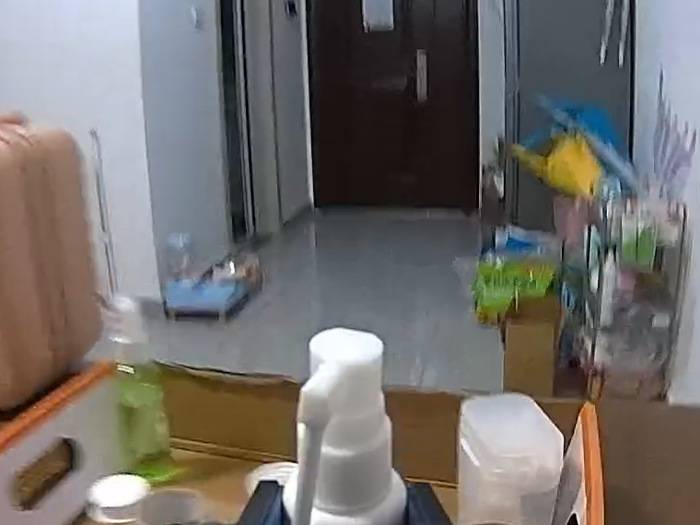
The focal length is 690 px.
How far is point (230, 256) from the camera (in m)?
3.57
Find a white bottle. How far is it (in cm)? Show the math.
Position in the image: (344, 497)
Endpoints: (285, 502), (404, 502)
Apparent size = 404 - 285 = 119 px
Real size ≈ 2.2 cm
Distance = focal length · real size / apparent size = 690 · 2.2 / 119 = 12.8 cm
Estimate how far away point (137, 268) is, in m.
2.89
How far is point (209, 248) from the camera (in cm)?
339.6
